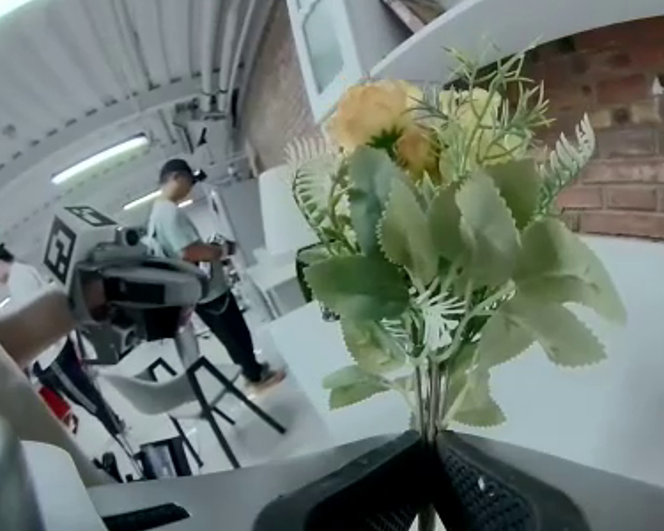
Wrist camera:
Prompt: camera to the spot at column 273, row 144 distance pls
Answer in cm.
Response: Roughly 245.6 centimeters

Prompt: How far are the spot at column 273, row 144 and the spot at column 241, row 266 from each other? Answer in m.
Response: Roughly 1.146 meters

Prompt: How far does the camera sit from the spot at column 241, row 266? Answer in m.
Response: Roughly 2.694 meters

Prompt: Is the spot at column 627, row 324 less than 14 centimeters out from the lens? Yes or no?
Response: No

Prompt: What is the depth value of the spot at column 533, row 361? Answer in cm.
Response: Roughly 26.9 centimeters

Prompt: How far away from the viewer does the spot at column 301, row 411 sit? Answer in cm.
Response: Roughly 149.8 centimeters

